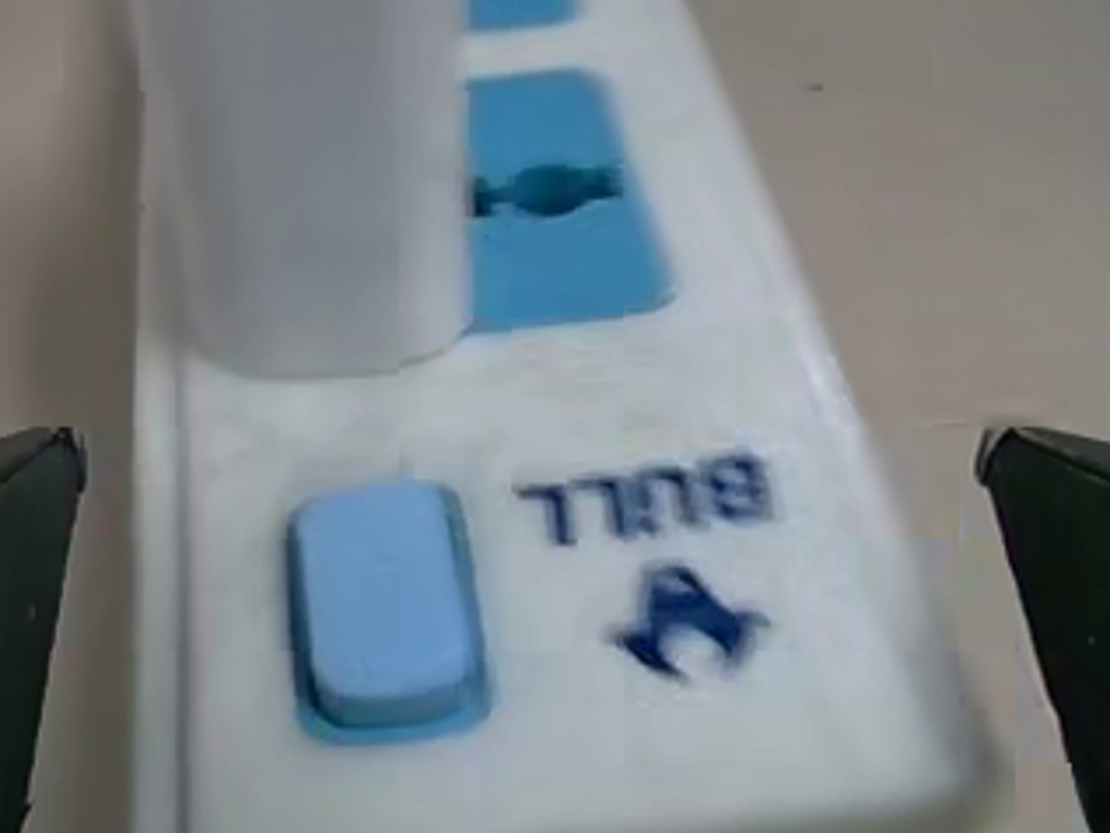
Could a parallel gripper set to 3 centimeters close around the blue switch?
yes
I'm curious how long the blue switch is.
1.7 centimeters
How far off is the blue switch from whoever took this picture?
8.7 centimeters
